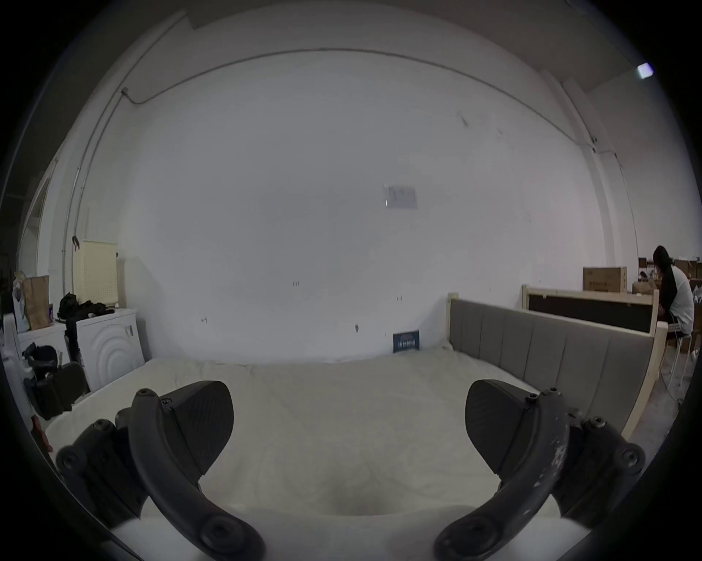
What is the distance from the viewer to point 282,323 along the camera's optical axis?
116.5 cm

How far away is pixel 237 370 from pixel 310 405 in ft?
1.788

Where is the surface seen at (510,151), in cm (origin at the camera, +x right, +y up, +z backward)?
(155.8, 126.4, -135.9)

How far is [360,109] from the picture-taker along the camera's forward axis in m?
1.192

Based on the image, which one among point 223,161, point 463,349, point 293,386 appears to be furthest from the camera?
point 223,161

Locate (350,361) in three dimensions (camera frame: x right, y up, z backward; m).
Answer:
(-0.005, -0.478, -1.183)

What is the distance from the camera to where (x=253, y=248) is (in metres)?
1.142

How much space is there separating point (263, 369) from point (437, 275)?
1.198m

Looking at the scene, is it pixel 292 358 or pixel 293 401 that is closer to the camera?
pixel 293 401

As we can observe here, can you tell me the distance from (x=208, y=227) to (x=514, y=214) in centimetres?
233.4

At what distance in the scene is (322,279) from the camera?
119.3cm

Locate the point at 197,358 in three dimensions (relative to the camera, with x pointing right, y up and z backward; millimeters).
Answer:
(-1043, -525, -1095)

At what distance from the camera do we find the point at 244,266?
44.75 inches

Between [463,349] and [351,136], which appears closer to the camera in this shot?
[463,349]

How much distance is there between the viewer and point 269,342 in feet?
3.789

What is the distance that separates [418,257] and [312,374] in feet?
3.031

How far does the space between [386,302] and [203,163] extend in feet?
5.269

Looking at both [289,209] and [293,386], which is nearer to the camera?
[293,386]

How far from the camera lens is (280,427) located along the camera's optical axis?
54.7cm

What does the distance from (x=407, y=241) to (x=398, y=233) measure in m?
0.081

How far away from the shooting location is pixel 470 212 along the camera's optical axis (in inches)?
51.33

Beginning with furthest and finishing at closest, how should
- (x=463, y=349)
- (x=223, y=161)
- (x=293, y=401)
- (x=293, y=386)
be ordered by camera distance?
(x=223, y=161), (x=463, y=349), (x=293, y=386), (x=293, y=401)

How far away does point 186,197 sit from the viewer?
1069 mm
